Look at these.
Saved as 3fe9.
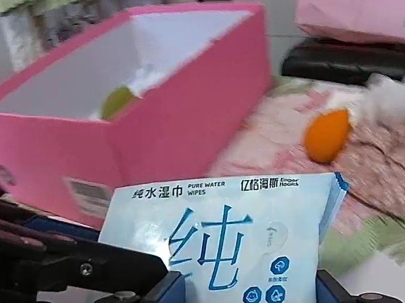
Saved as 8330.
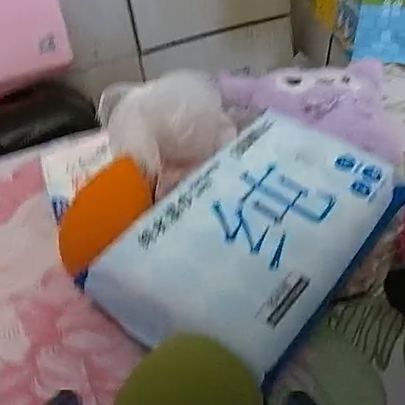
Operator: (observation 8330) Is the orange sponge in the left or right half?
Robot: left
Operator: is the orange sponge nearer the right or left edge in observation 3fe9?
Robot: right
